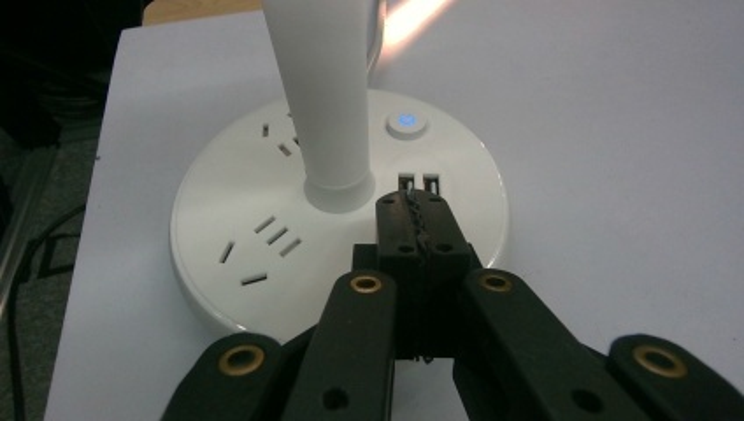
the glowing power button depth (from camera):
5.8 inches
the glowing power button physical width:
0.6 inches
